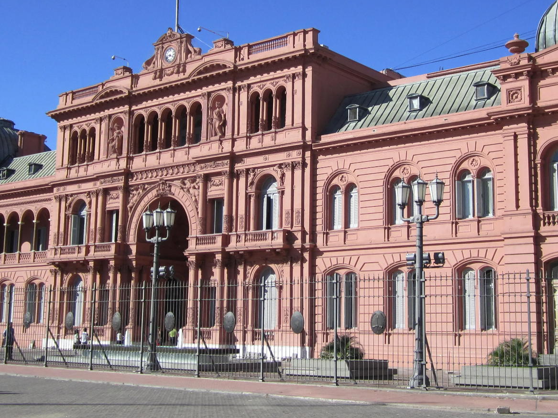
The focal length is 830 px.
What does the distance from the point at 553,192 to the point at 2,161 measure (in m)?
42.6

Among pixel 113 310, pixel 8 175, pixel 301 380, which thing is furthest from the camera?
pixel 8 175

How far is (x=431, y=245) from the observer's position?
33931 mm

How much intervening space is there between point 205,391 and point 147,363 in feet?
27.1

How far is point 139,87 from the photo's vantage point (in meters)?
45.5

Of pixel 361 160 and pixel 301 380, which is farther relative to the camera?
pixel 361 160

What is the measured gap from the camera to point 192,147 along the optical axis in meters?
42.5

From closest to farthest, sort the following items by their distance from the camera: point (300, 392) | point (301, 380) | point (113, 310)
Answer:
point (300, 392) < point (301, 380) < point (113, 310)

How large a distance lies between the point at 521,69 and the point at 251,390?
16.4 metres

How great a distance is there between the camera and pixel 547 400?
1990cm

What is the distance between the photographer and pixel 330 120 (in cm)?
3955

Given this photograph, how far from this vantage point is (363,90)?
42388 mm

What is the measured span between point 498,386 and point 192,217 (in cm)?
2227

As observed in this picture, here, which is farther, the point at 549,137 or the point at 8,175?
the point at 8,175

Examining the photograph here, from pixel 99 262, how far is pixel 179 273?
453cm

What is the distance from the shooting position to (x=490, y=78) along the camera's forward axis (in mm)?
34997

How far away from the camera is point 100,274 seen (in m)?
45.9

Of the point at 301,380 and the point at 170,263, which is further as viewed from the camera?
the point at 170,263

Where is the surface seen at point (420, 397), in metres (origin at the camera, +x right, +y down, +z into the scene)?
(3.52, 4.70, 20.72)

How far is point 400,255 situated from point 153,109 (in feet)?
57.1

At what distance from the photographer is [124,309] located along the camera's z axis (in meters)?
45.0

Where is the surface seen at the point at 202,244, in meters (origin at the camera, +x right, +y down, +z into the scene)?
(-3.71, 1.73, 40.40)

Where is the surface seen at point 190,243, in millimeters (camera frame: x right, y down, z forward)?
(-4355, 1679, 40857)
